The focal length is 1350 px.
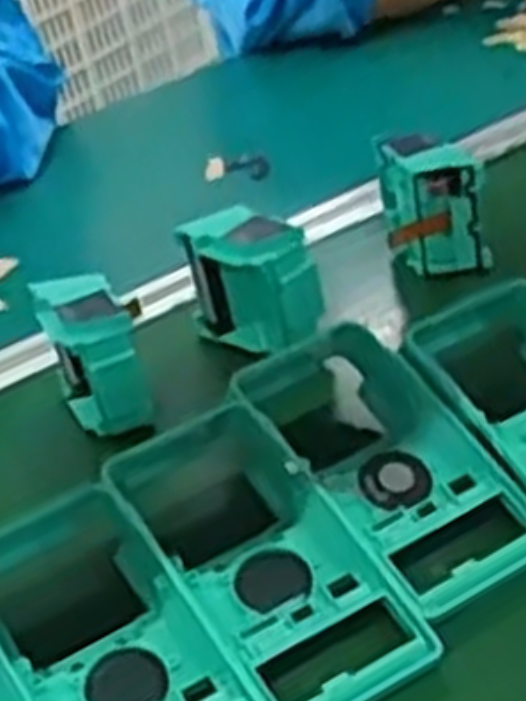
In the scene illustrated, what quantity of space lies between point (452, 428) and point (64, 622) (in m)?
0.21

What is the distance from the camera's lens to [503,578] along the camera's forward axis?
0.60 metres

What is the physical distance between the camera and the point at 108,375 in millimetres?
728

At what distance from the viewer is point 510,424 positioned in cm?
66.3

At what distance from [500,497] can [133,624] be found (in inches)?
7.12

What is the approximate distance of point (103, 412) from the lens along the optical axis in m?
0.75

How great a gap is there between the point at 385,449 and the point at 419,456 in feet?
0.07

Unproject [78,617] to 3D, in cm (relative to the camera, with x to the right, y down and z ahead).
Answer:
(-8.5, 12.4, 62.9)

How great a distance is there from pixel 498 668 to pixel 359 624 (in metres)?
0.07

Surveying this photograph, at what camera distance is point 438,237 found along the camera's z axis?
0.83 m

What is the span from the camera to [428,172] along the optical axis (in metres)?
0.81

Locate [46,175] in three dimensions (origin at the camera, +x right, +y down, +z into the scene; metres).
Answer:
(-0.180, -0.145, 1.175)

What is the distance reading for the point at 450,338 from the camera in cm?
74.3

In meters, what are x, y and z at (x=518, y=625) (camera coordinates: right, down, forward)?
(0.112, 0.121, 0.582)

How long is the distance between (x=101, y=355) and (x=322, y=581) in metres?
0.19

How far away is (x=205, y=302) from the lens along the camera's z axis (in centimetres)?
82.0

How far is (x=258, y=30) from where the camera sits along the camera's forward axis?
1212 millimetres

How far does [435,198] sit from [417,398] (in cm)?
18.5
